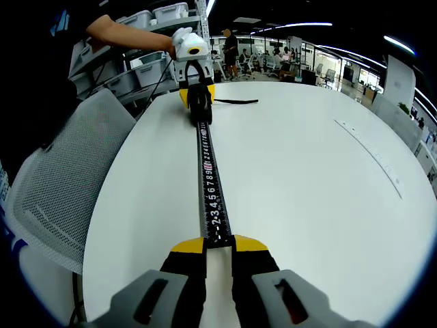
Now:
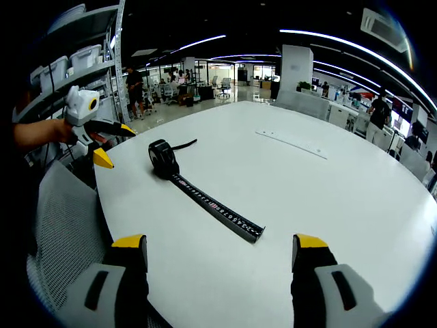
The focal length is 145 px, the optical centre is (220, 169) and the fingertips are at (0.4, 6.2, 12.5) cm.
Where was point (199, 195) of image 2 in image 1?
[206, 149]
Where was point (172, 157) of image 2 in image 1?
[205, 102]
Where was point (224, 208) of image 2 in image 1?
[215, 176]
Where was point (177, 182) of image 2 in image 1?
[199, 130]
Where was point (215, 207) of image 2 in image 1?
[207, 169]
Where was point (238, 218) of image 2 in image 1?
[218, 198]
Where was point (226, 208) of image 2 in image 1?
[218, 177]
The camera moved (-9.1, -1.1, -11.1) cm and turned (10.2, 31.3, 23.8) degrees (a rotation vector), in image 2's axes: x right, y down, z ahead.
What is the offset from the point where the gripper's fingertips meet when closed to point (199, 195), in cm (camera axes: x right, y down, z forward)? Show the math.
Match in image 1: (206, 149)
Lens distortion: small
Without the rotation = (206, 149) rotated by (-10.2, -31.3, -23.8) degrees = (111, 202)
Parallax in x = 111 - 199 = -88 px
Pixels from centre = 111 - 220 = -109 px
Depth = (focal length * move right - pixels from centre * move ahead) / parallax = (145 * (-9.1) - (-109) * (-11.1)) / (-88) = (-1319.5 - 1209.9) / (-88) = -2529.4 / (-88) = 28.7 cm
Right of the camera ≈ -4.5 cm
Down from the camera ≈ 5.3 cm
Offset = (right, down, depth) - fingertips = (-4.5, 5.3, 28.7) - (0.4, 6.2, 12.5) = (-4.9, -0.9, 16.2) cm
Between the fingers? no
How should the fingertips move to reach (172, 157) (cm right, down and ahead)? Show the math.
Match in image 1: (205, 102)
Lens distortion: small
Without the rotation = (205, 102) rotated by (-10.2, -31.3, -23.8) degrees = (87, 149)
Parallax in x = 87 - 172 = -85 px
Pixels from centre = 87 - 220 = -133 px
Depth = (focal length * move right - pixels from centre * move ahead) / parallax = (145 * (-9.1) - (-133) * (-11.1)) / (-85) = (-1319.5 - 1476.3) / (-85) = -2795.8 / (-85) = 32.9 cm
Right of the camera ≈ -11.5 cm
Down from the camera ≈ -2.8 cm
Offset = (right, down, depth) - fingertips = (-11.5, -2.8, 32.9) - (0.4, 6.2, 12.5) = (-11.9, -9.0, 20.4) cm
Between the fingers? no
